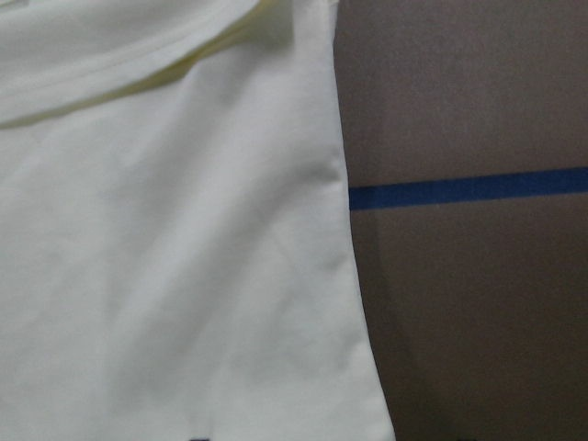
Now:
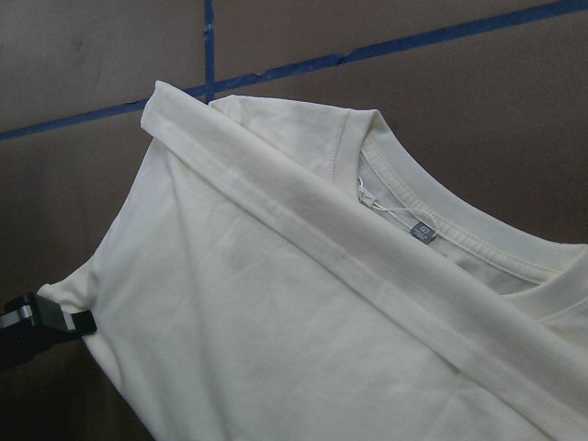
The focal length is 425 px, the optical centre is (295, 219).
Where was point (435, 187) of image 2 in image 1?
out of view
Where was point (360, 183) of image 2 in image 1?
out of view
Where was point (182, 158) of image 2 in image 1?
out of view
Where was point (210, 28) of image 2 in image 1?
out of view
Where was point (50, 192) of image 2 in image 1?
out of view
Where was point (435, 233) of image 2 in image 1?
out of view
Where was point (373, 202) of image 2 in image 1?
out of view
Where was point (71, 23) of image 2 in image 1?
out of view
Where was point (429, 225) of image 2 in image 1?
out of view
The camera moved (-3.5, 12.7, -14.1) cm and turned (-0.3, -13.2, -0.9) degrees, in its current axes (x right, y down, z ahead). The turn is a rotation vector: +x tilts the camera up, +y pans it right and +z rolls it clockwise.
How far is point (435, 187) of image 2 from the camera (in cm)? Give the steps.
Match in image 1: out of view, so can't triangulate
Depth by eye ≈ 29.4 cm
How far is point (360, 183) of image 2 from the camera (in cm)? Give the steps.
Match in image 1: out of view, so can't triangulate
Depth by eye ≈ 31.7 cm
